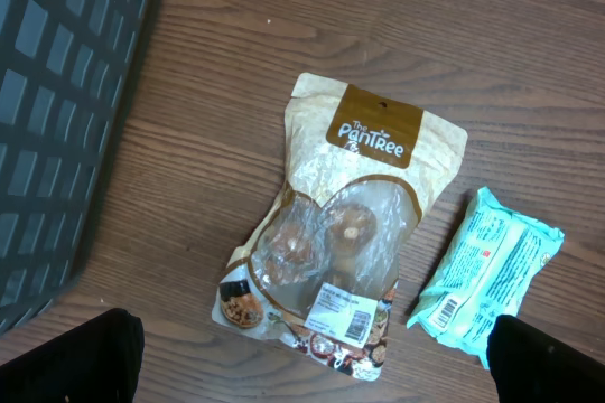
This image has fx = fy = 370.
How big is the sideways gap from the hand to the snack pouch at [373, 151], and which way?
right: 48 mm
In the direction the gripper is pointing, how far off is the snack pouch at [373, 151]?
202 mm
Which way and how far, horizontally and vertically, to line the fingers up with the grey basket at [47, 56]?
left: 141 mm, then up: 58 mm
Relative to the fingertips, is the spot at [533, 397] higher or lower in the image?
lower
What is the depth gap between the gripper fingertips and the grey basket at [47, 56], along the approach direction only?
136 mm
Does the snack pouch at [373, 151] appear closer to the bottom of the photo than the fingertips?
no
